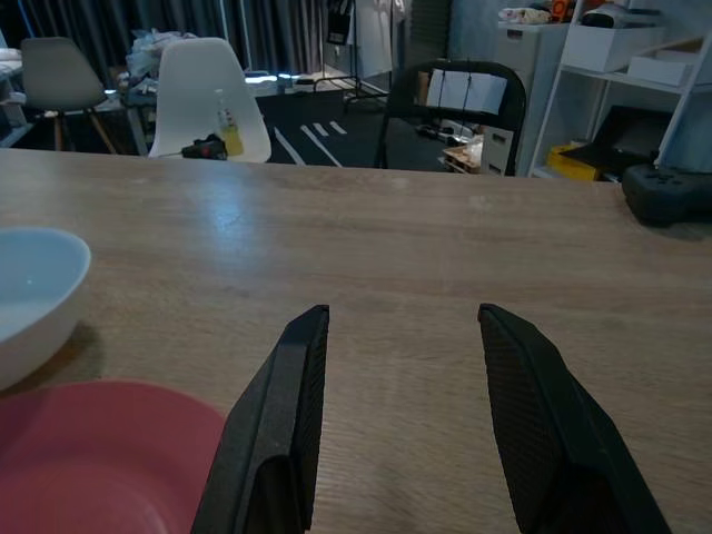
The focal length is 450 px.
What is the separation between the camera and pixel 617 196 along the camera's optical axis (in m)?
0.462

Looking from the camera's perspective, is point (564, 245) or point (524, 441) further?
point (564, 245)

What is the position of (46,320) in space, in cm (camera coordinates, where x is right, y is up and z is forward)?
(-15.3, -2.9, 22.3)

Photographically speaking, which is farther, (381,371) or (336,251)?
(336,251)

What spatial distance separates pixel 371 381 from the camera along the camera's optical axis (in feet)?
0.802

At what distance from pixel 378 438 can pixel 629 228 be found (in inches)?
12.54

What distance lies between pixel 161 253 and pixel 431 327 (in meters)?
0.228

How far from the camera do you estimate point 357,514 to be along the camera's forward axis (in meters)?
0.181

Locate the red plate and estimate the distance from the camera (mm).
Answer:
(100, 444), 203 mm

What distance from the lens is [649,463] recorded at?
20.0 centimetres

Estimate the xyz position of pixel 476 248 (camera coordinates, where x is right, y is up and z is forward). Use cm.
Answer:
(9.9, 1.1, 37.1)

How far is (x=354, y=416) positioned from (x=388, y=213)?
0.242 meters

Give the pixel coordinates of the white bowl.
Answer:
[33,283]

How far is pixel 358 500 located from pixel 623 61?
1711 millimetres

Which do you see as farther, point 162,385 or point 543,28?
point 543,28

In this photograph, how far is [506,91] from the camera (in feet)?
3.783

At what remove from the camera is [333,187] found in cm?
48.5

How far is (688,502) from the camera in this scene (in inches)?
7.27

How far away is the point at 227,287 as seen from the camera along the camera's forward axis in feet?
1.064
